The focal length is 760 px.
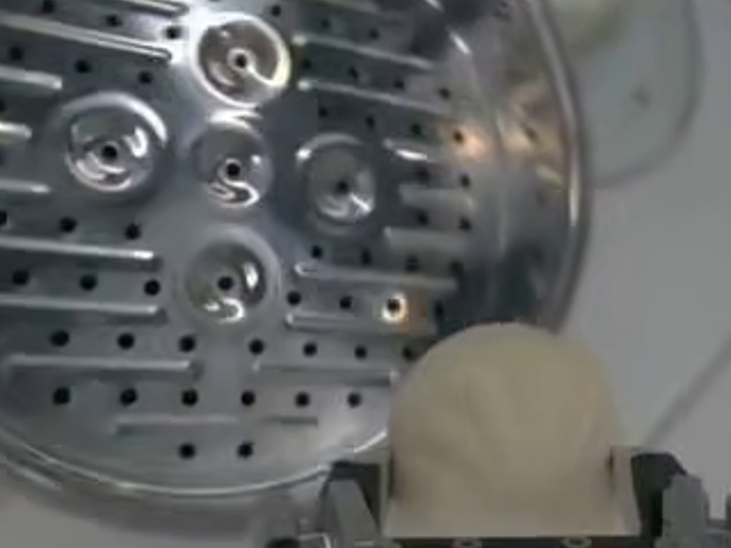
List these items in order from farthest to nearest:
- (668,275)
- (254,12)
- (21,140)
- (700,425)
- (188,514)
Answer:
(668,275) > (700,425) > (254,12) > (21,140) > (188,514)

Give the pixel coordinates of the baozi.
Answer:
(503, 428)

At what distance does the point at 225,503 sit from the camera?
30.1 cm

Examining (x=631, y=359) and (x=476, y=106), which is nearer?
(x=476, y=106)

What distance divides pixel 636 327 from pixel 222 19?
40.1 centimetres

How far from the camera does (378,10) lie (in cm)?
38.2

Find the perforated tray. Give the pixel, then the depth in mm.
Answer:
(170, 204), 341 mm

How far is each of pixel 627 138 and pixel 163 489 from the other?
47.1cm

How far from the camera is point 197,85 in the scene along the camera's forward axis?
1.151ft

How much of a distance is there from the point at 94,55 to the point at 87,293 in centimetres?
10.2

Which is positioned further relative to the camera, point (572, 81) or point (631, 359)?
point (631, 359)

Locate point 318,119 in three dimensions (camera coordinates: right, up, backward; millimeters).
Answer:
(-21, 72, -361)

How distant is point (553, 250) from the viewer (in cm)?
33.8

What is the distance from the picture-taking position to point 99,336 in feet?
1.074

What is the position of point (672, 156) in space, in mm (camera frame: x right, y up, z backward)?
(268, 103, -629)

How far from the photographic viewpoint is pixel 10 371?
31.4 centimetres

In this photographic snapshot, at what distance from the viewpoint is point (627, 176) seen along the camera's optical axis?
0.608 m

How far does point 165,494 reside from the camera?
11.78 inches

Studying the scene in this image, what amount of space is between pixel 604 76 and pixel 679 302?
7.92 inches
